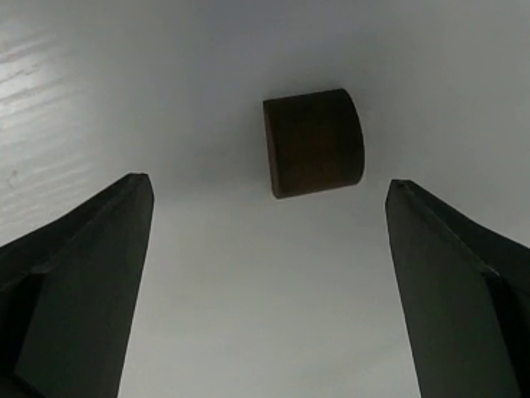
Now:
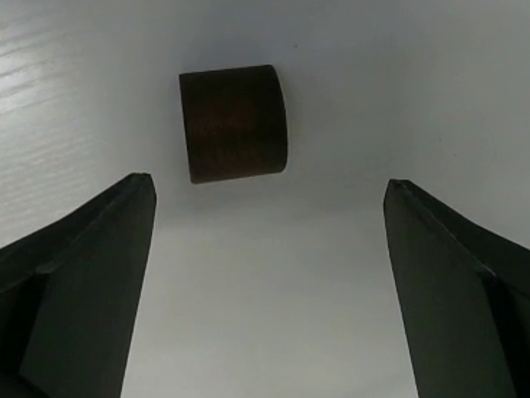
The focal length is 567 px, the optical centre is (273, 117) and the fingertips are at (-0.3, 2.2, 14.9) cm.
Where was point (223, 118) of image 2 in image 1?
[308, 139]
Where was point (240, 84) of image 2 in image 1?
[321, 107]
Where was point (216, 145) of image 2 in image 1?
[301, 164]
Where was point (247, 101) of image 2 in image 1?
[328, 122]
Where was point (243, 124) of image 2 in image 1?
[325, 143]
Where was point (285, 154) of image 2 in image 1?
[361, 167]
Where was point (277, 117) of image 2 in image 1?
[355, 133]
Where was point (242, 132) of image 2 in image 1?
[324, 150]
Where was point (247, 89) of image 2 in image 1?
[327, 111]
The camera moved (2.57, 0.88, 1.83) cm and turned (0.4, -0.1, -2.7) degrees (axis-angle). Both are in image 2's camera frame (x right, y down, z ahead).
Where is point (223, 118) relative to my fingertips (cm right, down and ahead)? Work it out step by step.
Match in image 1: (308, 139)
Lens distortion: small
Corrected for the turn = (308, 139) rotated by (-0.4, 0.1, 2.7) degrees = (308, 145)
Parallax in x = 308 - 223 = 85 px
Pixels from centre = 308 - 273 = 35 px
Depth = (focal length * move right - pixels from centre * move ahead) / parallax = (567 * 2.57 - 35 * 1.83) / 85 = (1457.19 - 64.05) / 85 = 1393.14 / 85 = 16.4 cm
Right of the camera = (x - centre x) * depth / focal length = (223 - 273) * 16.4 / 567 = -1.4 cm
Down from the camera = (y - centre y) * depth / focal length = (118 - 117) * 16.4 / 567 = 0.0 cm
From the fingertips = (right, down, depth) - fingertips = (-1.4, 0.0, 16.4) - (-0.3, 2.2, 14.9) = (-1.1, -2.2, 1.5) cm
Between the fingers? no
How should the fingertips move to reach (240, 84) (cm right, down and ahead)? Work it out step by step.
Match in image 1: (321, 107)
Lens distortion: small
Corrected for the turn = (321, 107) rotated by (-0.4, 0.1, 2.7) degrees = (322, 113)
Parallax in x = 322 - 240 = 82 px
Pixels from centre = 322 - 273 = 49 px
Depth = (focal length * move right - pixels from centre * move ahead) / parallax = (567 * 2.57 - 49 * 1.83) / 82 = (1457.19 - 89.67) / 82 = 1367.52 / 82 = 16.7 cm
Right of the camera = (x - centre x) * depth / focal length = (240 - 273) * 16.7 / 567 = -1.0 cm
Down from the camera = (y - centre y) * depth / focal length = (84 - 117) * 16.7 / 567 = -1.0 cm
From the fingertips = (right, down, depth) - fingertips = (-1.0, -1.0, 16.7) - (-0.3, 2.2, 14.9) = (-0.7, -3.2, 1.8) cm
Between the fingers? no
